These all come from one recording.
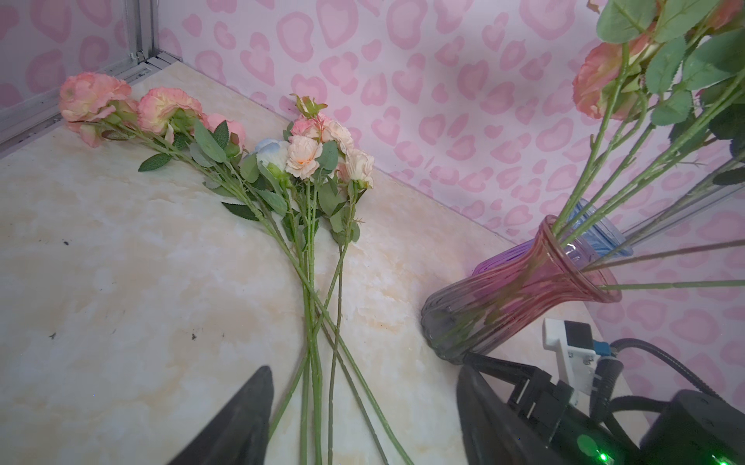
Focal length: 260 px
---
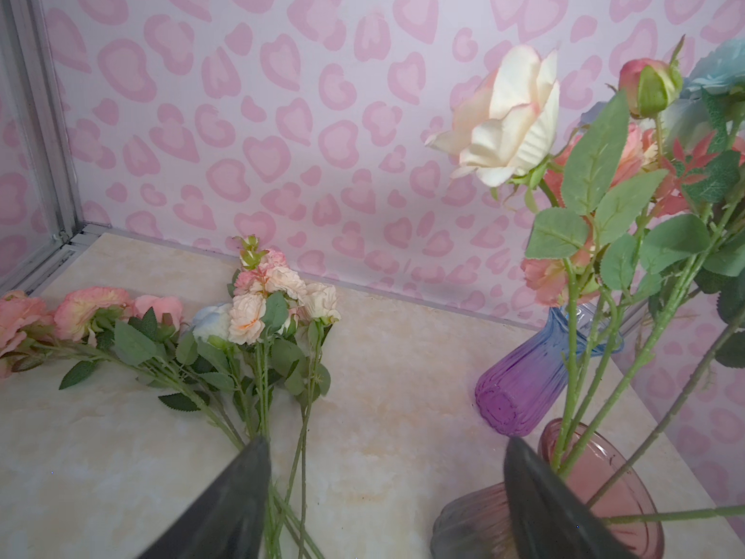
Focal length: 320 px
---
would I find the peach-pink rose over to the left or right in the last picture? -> Left.
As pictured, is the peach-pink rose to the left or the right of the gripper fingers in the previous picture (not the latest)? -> Left.
